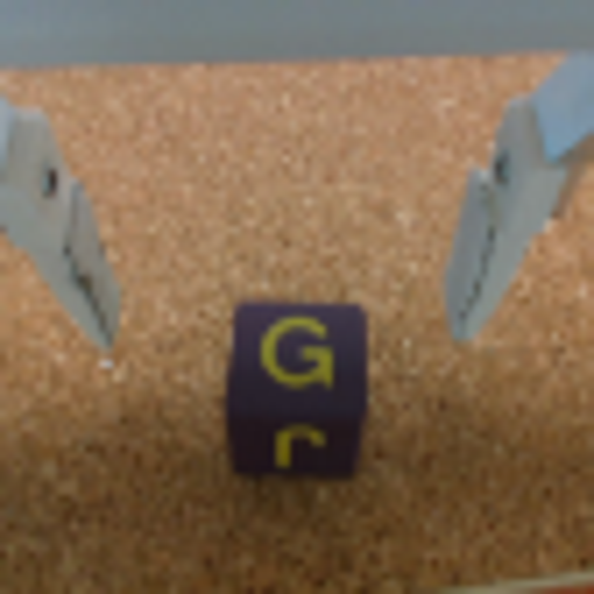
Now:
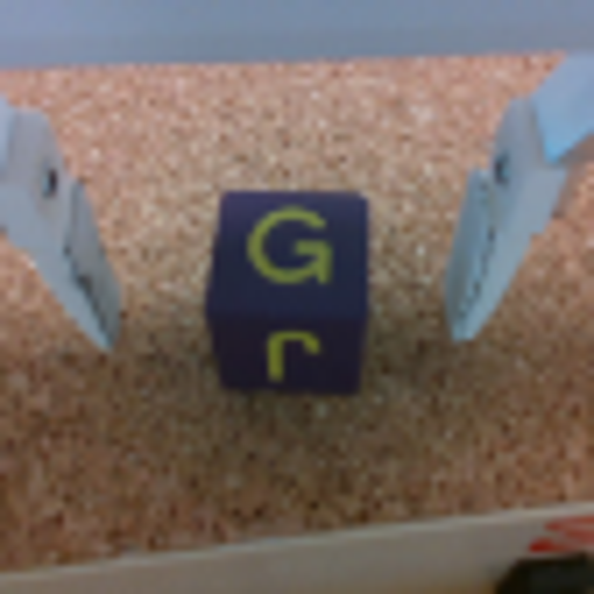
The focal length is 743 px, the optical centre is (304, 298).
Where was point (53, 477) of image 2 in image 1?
[82, 559]
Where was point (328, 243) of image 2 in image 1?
[330, 350]
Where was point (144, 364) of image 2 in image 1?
[163, 450]
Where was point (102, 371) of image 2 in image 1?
[124, 458]
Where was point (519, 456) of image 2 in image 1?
[498, 534]
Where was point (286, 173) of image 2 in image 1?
[286, 270]
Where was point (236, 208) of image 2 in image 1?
[249, 317]
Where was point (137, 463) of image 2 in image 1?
[158, 545]
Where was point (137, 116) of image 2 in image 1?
[150, 217]
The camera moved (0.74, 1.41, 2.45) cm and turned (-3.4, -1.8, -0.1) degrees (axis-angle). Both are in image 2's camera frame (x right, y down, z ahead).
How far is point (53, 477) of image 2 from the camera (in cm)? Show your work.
In image 1: (82, 559)
Lens distortion: small
With the camera's turn undone = (82, 559) rotated by (3.4, 1.8, 0.1) degrees = (111, 508)
Parallax in x = 111 − 53 = 58 px
Pixels from centre = 111 − 304 = -193 px
Depth = (focal length × move right − pixels from centre × move ahead) ÷ parallax = (743 × 0.74 − (-193) × 2.45) ÷ 58 = (549.82 − (-472.85)) ÷ 58 = 1022.67 ÷ 58 = 17.6 cm
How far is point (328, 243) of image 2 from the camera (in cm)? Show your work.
In image 1: (330, 350)
Lens distortion: small
With the camera's turn undone = (330, 350) rotated by (3.4, 1.8, 0.1) degrees = (353, 306)
Parallax in y = 306 − 243 = 63 px
Pixels from centre = 306 − 298 = 8 px
Depth = (focal length × move down − pixels from centre × move ahead) ÷ parallax = (743 × 1.41 − 8 × 2.45) ÷ 63 = (1047.63 − 19.6) ÷ 63 = 1028.03 ÷ 63 = 16.3 cm
